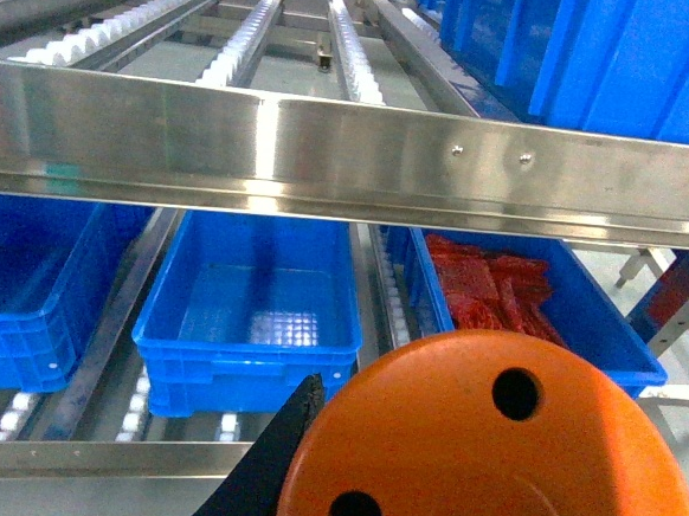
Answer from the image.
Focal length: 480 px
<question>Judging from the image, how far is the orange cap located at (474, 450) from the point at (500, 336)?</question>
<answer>0.7 inches</answer>
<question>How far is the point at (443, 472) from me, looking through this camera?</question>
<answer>2.6 inches</answer>
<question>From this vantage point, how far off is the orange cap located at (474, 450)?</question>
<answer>2.6 inches</answer>
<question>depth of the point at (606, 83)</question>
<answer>13.7 inches</answer>
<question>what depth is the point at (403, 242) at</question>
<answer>43.3 inches</answer>
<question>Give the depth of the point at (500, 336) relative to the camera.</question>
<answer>2.7 inches</answer>
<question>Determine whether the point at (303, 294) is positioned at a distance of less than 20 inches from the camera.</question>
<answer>no</answer>
